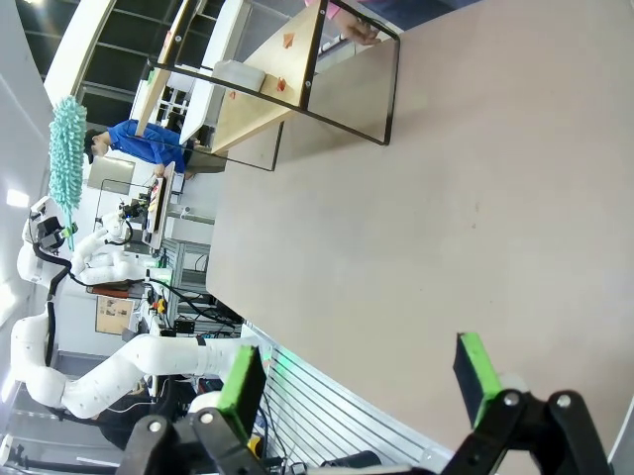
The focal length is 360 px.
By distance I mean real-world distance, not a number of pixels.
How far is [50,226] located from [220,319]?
187.6 cm

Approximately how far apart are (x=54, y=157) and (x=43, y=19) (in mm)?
4830

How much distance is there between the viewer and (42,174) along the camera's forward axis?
3679mm

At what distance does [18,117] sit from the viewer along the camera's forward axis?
246.9cm

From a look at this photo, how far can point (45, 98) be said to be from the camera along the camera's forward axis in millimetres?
2991

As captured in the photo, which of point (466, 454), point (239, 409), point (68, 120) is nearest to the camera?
point (466, 454)

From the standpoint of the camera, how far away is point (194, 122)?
1802mm

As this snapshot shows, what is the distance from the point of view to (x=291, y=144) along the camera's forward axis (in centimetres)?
78.5

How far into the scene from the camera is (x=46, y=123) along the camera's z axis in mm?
3288

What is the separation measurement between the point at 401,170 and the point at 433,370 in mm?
273

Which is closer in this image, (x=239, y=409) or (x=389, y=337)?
(x=239, y=409)

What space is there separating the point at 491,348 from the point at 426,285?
4.72 inches

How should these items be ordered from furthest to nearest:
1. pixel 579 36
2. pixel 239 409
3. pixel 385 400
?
pixel 385 400
pixel 579 36
pixel 239 409

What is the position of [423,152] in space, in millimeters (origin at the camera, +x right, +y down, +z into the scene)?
(151, -129, 460)

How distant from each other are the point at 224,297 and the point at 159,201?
1174mm

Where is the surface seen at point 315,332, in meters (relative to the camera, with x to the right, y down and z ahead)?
(0.008, 0.146, 0.619)

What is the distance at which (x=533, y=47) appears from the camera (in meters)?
0.318

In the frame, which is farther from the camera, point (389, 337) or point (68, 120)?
point (68, 120)

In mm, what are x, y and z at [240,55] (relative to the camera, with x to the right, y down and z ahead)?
(-361, -978, 1636)

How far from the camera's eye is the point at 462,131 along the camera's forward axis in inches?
16.07

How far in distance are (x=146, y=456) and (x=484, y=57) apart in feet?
1.641

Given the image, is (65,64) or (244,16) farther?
(65,64)

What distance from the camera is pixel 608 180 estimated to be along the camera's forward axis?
250 millimetres
